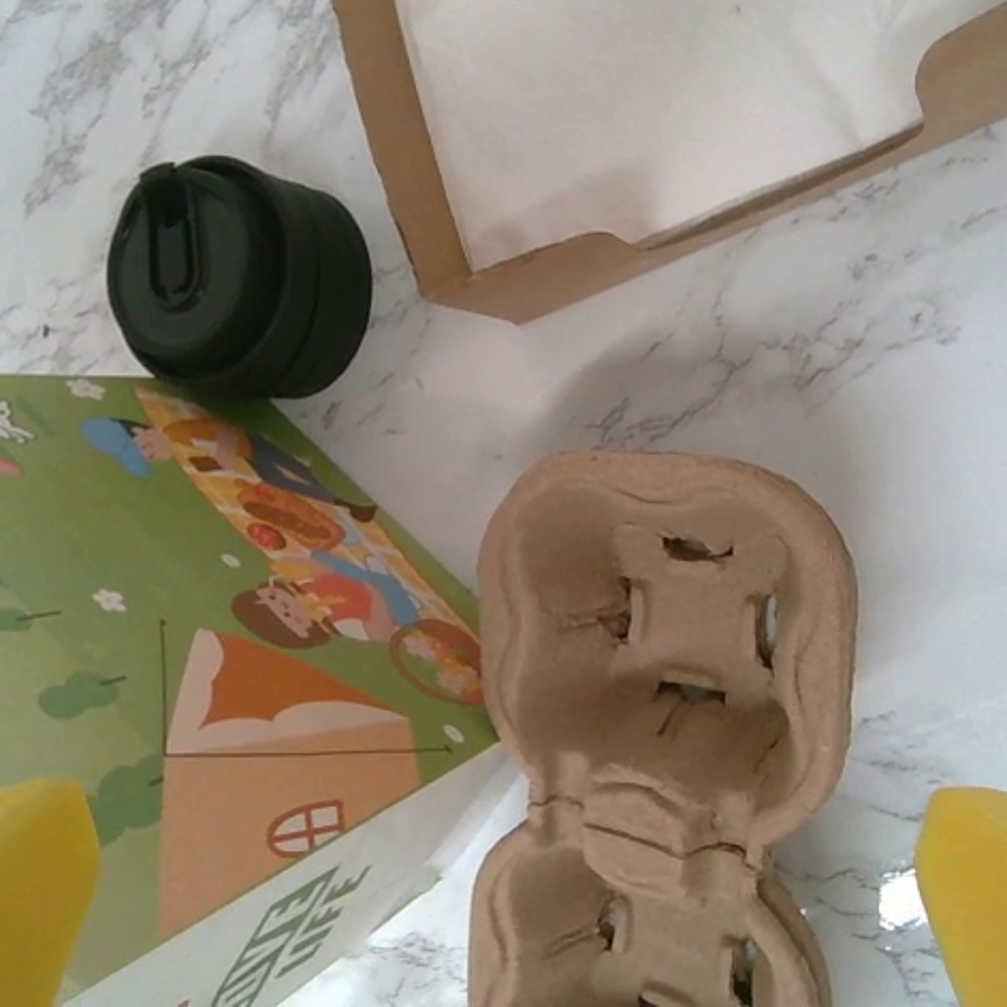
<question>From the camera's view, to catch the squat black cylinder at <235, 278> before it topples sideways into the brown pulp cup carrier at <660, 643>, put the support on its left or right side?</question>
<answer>right</answer>
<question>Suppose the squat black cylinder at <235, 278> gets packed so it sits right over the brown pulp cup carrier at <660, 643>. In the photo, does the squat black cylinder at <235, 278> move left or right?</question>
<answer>right</answer>
